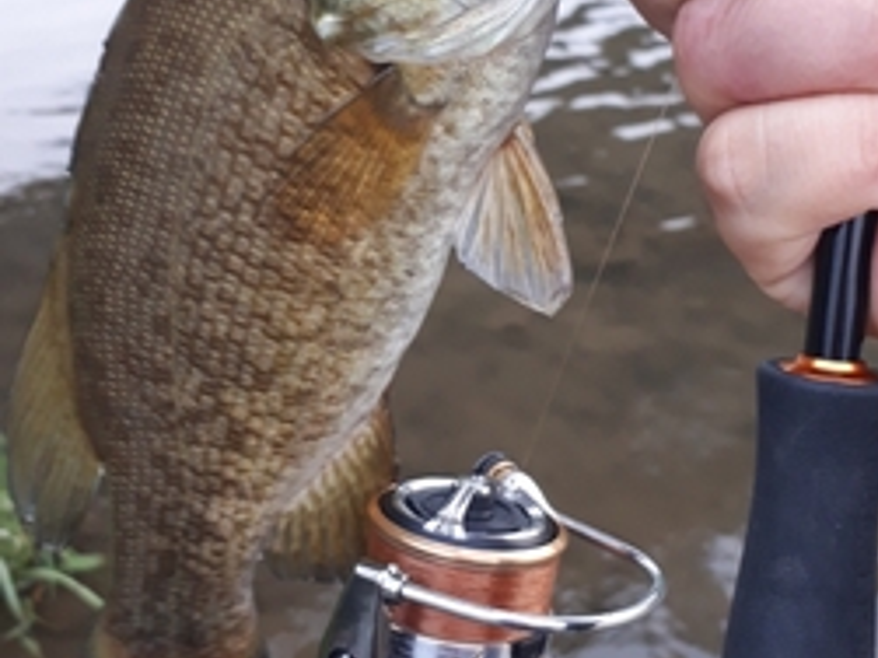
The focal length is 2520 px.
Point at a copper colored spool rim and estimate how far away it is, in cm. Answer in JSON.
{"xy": [466, 582], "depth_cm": 61.8}
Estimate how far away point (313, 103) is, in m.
0.637
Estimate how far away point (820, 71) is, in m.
0.566
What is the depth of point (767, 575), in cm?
57.3
